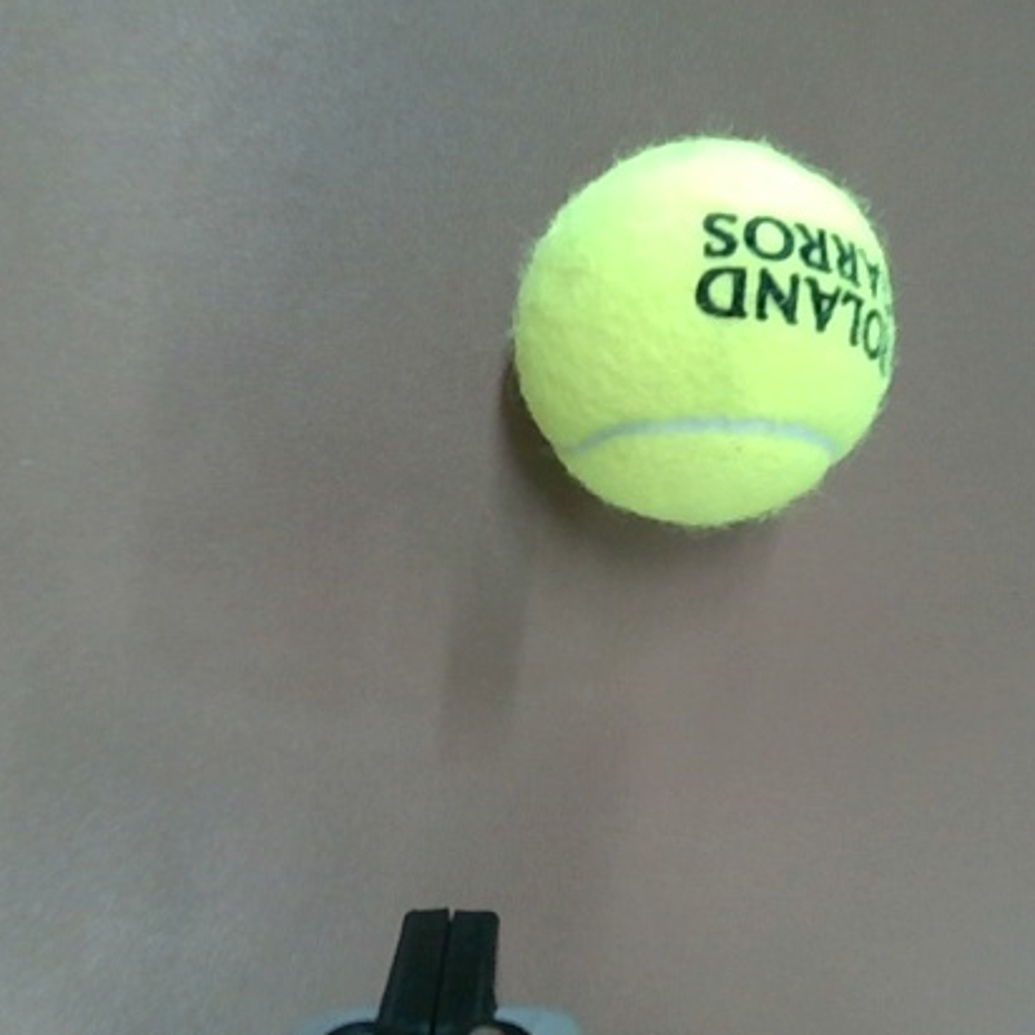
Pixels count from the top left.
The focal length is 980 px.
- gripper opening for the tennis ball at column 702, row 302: 6.4 centimetres
